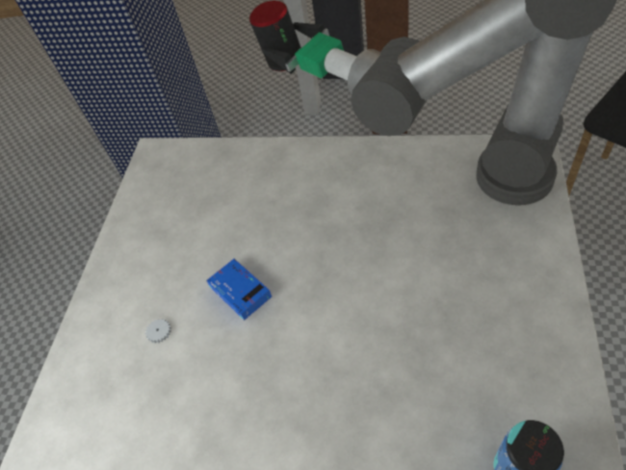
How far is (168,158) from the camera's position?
1.18 metres

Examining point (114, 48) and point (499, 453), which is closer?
point (499, 453)

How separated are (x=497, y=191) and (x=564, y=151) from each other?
1504 mm

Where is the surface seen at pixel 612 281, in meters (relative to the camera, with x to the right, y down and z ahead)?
(1.050, 0.163, 1.867)

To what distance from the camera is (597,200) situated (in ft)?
6.84

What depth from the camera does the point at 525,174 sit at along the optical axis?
922mm

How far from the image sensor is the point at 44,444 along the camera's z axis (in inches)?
32.57

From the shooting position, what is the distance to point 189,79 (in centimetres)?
193.3

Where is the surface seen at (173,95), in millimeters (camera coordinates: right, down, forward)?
(-452, -453, 1810)

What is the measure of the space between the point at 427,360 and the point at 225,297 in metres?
0.34

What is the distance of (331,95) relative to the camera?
8.755 ft

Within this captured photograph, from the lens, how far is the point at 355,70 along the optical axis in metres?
0.89

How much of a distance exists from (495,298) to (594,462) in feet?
0.90

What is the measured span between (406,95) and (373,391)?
0.45m

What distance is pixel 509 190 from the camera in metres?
0.96

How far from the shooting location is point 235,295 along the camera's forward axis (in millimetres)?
914

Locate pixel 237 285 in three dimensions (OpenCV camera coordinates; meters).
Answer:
(-0.127, 0.086, 0.925)

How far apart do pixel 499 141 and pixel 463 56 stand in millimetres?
179

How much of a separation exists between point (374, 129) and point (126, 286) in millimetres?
515
